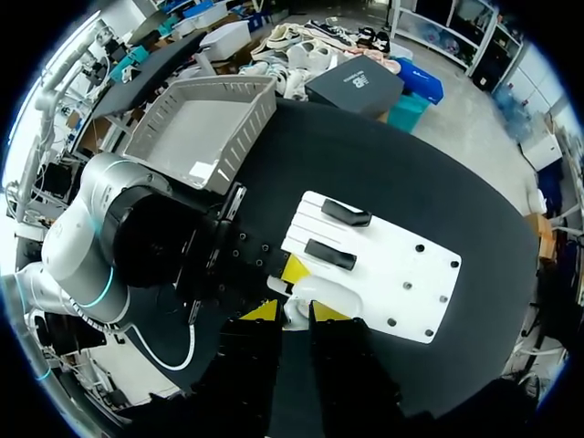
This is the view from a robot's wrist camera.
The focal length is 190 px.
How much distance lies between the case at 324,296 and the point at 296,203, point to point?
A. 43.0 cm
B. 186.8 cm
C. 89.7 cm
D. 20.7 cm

D

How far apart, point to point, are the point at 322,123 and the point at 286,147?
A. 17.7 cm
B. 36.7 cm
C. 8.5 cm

C

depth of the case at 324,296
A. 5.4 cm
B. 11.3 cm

B

